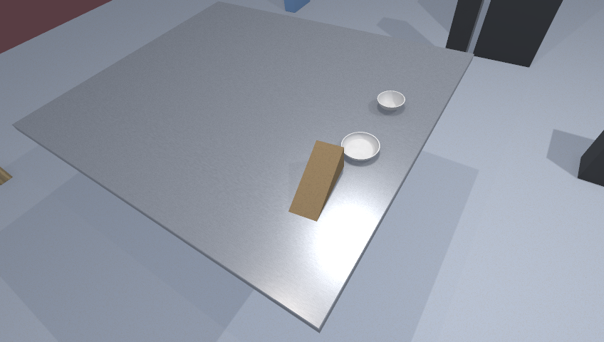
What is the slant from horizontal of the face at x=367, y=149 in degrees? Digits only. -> 0
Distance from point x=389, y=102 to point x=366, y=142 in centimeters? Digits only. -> 21.9
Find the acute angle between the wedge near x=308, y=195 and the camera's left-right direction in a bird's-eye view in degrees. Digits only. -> 65
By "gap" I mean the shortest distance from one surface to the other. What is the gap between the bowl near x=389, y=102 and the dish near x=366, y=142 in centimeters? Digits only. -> 13.3
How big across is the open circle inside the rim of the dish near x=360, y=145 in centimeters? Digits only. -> 11.0
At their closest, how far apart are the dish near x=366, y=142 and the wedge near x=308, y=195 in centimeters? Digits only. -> 2.3
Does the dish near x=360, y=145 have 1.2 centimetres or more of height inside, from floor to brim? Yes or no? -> Yes.
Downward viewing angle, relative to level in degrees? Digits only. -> 49
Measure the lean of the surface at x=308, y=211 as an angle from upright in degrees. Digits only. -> 68
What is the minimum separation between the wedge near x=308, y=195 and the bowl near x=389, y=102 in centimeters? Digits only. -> 27.1
